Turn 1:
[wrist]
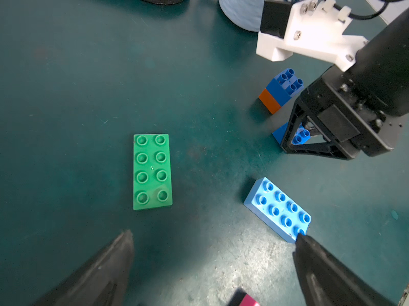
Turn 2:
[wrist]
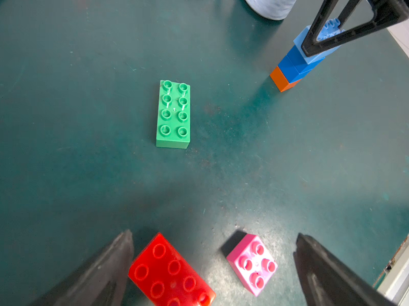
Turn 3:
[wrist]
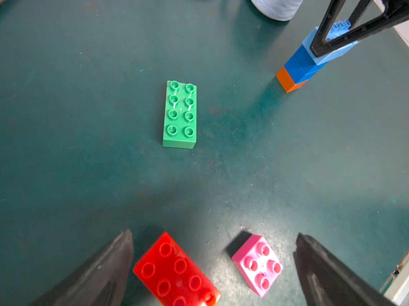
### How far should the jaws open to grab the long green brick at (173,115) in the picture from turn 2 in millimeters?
29

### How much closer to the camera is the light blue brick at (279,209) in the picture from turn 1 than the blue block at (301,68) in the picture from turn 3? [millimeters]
51

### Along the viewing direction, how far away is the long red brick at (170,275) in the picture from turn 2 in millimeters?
125

